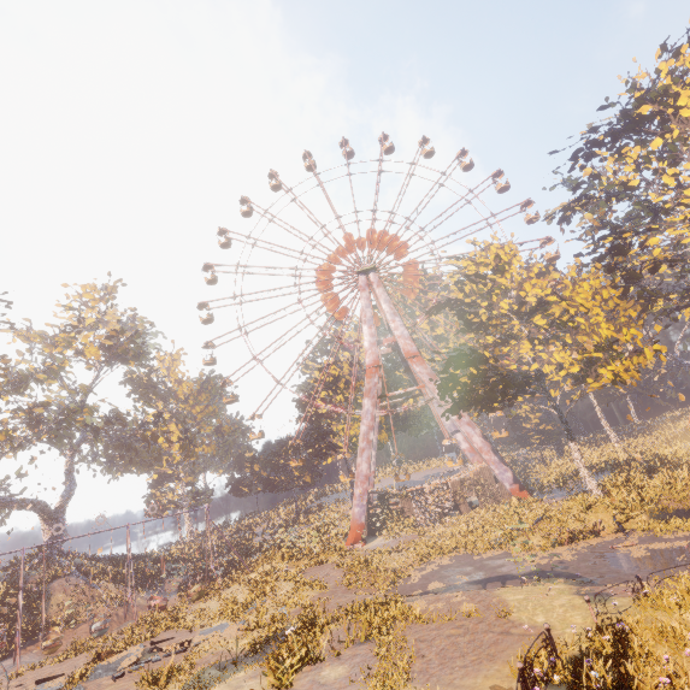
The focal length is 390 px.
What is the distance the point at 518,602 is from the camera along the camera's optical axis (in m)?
14.6

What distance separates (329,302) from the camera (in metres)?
45.6

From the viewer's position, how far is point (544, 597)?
14.5 meters

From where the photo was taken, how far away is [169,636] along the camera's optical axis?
21.4 m

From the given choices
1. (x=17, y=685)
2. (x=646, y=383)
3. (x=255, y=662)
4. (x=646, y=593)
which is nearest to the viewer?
(x=646, y=593)

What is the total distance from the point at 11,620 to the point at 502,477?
38515 millimetres

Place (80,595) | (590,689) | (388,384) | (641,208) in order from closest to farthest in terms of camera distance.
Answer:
(590,689)
(80,595)
(641,208)
(388,384)

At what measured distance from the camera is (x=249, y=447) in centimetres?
7544

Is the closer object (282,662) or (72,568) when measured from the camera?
(282,662)

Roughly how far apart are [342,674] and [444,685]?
3.37 m

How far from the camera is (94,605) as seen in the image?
97.3 feet

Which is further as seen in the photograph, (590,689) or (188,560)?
(188,560)

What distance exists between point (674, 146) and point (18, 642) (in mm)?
54747

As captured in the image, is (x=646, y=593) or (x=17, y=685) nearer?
(x=646, y=593)

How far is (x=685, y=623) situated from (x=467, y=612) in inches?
268

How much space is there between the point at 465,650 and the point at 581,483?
3205 cm

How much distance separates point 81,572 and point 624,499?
4156cm

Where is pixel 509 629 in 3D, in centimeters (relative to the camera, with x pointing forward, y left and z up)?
(1270, -519, -895)

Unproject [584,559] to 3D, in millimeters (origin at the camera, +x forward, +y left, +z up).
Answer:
(19111, -11385, -10169)

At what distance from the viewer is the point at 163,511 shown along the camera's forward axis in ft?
203

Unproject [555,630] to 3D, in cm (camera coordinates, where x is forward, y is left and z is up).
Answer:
(1198, -624, -845)

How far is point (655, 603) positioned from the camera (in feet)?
37.9

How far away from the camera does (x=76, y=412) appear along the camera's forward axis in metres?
34.1
